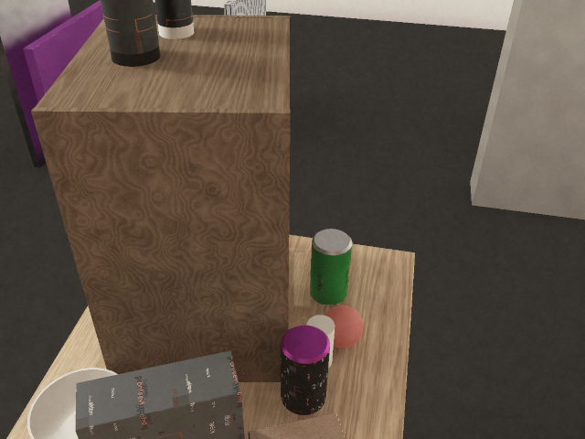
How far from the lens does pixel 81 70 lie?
0.67 m

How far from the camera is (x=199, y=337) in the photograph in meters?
0.80

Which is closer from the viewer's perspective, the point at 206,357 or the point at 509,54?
the point at 206,357

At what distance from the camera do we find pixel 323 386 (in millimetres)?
789

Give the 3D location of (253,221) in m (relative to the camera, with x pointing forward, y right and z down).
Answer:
(0.673, -0.046, 0.003)

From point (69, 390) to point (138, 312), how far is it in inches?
6.91

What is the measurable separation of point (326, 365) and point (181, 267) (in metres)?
0.23

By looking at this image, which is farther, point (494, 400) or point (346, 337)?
point (494, 400)

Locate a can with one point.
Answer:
[304, 369]

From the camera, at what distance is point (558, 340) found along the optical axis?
2145mm

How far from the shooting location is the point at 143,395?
59.8 cm

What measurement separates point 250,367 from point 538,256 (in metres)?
2.04

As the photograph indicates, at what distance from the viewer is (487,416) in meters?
1.89

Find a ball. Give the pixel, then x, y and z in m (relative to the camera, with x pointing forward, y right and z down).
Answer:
[345, 326], at (0.871, 0.081, 0.162)

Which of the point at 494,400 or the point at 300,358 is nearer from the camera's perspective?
the point at 300,358

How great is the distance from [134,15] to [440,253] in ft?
6.88

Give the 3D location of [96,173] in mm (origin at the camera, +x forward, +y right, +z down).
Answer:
(631, -216, -51)

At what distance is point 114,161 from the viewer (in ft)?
2.04

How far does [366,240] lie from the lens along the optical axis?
102.25 inches
